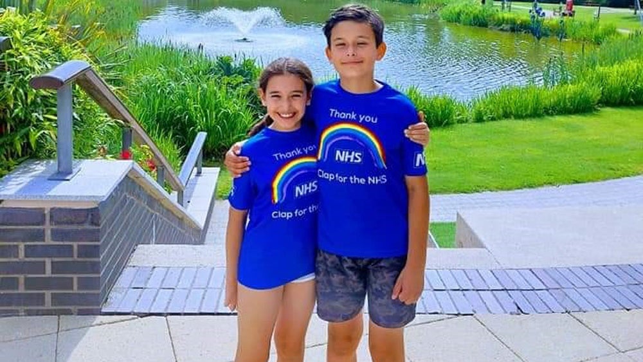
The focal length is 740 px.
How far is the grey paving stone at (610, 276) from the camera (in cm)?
365.4
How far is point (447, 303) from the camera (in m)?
3.27
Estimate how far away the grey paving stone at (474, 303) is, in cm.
329.1
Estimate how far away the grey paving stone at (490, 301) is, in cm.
329.3
